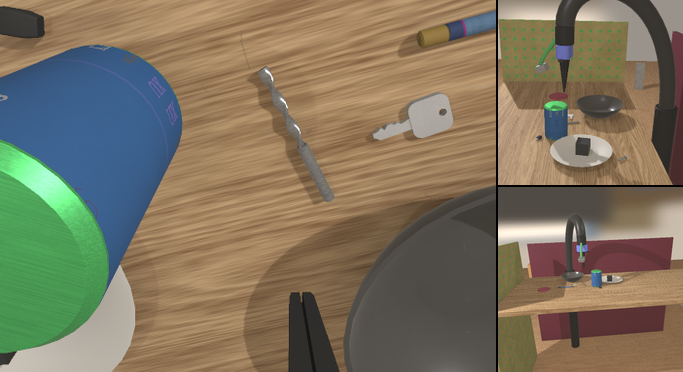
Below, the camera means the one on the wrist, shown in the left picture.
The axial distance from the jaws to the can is 2 cm.
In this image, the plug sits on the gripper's left.
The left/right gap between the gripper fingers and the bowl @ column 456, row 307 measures 12 cm to the right.
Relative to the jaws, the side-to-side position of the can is 6 cm to the left.
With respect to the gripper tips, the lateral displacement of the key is 8 cm to the right.
